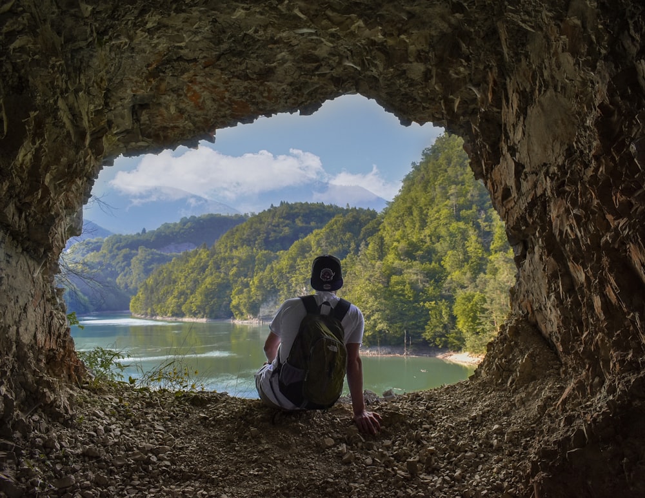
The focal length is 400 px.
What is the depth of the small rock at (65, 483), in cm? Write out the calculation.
Endpoints: (54, 486), (75, 478)
True span ≈ 10.0 cm
Span in pixels = √((75 - 54)² + (486 - 478)²) = 22 px
Depth = focal length × true span / span in pixels = 400 × 10.0 / 22 = 181.8 cm
